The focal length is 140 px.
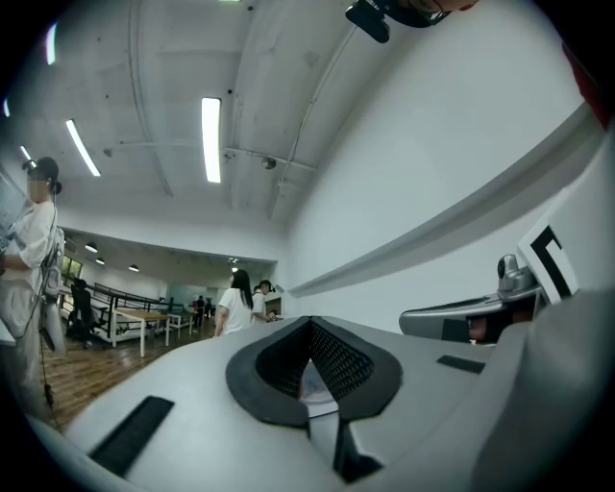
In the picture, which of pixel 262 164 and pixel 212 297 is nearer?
pixel 262 164

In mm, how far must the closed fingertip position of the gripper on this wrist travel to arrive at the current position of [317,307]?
1916

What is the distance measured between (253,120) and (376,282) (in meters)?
2.35

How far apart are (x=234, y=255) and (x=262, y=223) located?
939mm

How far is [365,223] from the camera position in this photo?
1016 mm

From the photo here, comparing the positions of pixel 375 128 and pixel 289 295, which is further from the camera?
pixel 289 295

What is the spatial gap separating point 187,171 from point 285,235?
94.68 inches

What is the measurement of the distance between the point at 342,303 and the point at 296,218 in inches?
70.37

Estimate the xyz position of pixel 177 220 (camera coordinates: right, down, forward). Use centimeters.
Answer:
(-271.5, -50.2, 238.5)

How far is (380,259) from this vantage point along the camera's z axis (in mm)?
1040

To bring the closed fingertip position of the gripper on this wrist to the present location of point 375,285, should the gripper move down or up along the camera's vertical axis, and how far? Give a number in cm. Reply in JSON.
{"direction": "down", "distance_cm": 26.8}

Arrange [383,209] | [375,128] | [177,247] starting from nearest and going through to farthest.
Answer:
[383,209], [375,128], [177,247]

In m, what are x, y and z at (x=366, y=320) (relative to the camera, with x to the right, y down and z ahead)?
(0.473, 0.619, 1.061)

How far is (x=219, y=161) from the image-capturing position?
1.54 metres

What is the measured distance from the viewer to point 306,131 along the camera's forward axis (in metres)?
1.57

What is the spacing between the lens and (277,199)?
2.65 metres

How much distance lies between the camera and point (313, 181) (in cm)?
213.0

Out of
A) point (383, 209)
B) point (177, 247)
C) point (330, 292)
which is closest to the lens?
point (383, 209)

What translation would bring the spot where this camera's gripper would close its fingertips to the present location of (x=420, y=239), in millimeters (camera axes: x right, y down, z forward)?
(674, -84, 649)

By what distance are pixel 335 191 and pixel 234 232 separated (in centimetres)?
229.0

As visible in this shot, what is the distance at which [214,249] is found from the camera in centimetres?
253.9

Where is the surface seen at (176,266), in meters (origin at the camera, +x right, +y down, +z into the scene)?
(-4.322, 0.720, 3.761)

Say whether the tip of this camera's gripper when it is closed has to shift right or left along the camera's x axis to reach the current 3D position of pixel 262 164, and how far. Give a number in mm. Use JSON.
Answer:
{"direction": "left", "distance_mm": 602}

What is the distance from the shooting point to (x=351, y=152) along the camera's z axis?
4.143 feet

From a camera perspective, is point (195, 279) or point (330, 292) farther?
point (195, 279)

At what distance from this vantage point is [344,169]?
4.434ft

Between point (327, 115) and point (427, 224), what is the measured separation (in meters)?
1.68
